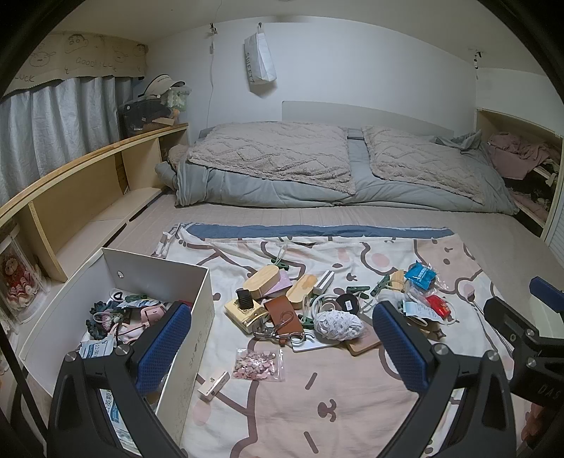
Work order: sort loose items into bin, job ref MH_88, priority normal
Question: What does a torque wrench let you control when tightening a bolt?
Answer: The tightening torque

Question: Give an estimate of the distance between the white box at pixel [148, 282] and the brown leather pouch at pixel [278, 311].
Answer: Estimated: 27.2cm.

Question: how far between the cartoon-print sheet at pixel [335, 405] and the point at pixel [213, 384]
Answer: Looks like 18.1cm.

Question: In three-dimensional space, how far apart are pixel [239, 183] and pixel [241, 108]?
Answer: 58.1cm or so.

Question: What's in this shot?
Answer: A gripper's-eye view of a bedroom, with small assorted items spread on a printed sheet, an open white box of stuff on the left and a bed at the back.

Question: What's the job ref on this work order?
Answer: The job ref is MH_88.

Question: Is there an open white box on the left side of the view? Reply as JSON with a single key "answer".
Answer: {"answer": "yes"}

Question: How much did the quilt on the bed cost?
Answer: Can't tell the price from a photo.

